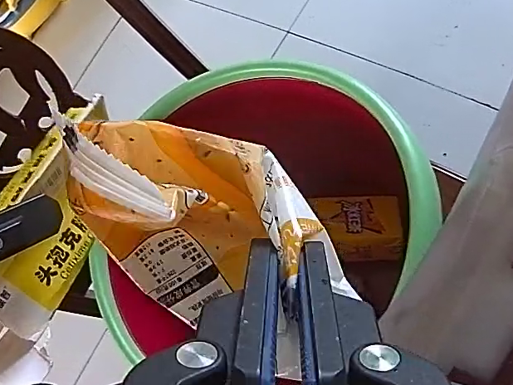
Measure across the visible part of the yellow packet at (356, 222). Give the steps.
Physical size ≈ 6.3 cm
Endpoints: (356, 195), (358, 263)
Apparent size = √((358 − 356)² + (263 − 195)²) = 68 px
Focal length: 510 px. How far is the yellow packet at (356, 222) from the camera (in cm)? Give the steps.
Depth = focal length × physical size / apparent size = 510 × 6.3 / 68 = 47.2 cm
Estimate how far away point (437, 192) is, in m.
0.272
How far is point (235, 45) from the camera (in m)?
1.292
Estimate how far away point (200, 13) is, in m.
1.389
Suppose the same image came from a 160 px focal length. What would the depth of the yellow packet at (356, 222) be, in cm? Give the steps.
Depth = focal length × physical size / apparent size = 160 × 6.3 / 68 = 14.8 cm
